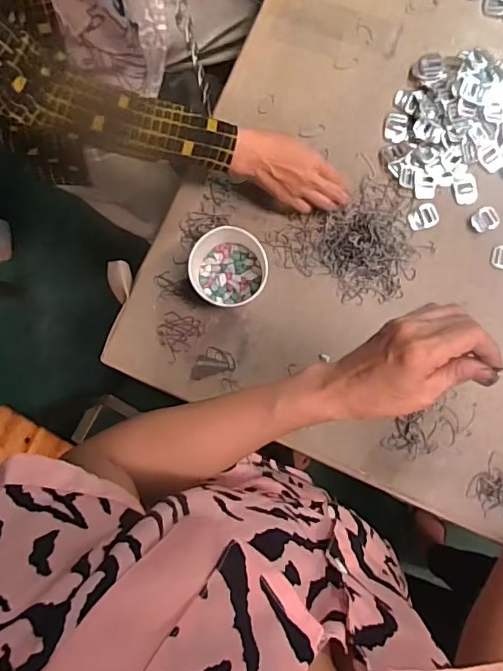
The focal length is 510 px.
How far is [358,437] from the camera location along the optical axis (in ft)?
2.164

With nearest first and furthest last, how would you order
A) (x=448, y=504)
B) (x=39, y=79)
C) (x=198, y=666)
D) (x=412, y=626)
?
(x=198, y=666), (x=412, y=626), (x=39, y=79), (x=448, y=504)

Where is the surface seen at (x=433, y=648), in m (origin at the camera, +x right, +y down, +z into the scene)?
(0.120, 0.206, 0.340)

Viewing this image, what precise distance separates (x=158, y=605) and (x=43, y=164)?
791 mm

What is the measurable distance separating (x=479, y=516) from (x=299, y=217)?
0.447 metres

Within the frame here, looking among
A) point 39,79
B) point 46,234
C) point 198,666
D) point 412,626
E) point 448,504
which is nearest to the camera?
point 198,666

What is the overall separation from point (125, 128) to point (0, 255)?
3.379 feet

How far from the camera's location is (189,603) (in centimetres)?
22.7

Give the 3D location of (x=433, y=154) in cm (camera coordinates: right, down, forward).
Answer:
(23.9, -23.6, 67.4)

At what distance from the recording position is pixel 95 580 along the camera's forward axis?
20.6cm

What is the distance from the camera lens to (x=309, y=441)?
64.8 cm

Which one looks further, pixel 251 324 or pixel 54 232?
pixel 54 232

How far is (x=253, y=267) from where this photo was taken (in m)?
0.661

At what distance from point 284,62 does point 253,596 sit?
0.663m

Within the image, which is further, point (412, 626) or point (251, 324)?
point (251, 324)

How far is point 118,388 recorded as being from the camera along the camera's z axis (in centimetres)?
133.5

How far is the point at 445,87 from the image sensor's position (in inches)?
26.29

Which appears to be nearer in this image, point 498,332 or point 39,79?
point 39,79

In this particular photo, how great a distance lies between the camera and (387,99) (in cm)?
68.8

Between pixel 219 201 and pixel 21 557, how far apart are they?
544 millimetres

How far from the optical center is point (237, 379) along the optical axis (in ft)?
2.213

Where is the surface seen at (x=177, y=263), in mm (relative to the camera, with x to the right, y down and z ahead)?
(-98, -95, 682)

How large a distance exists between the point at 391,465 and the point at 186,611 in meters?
0.490
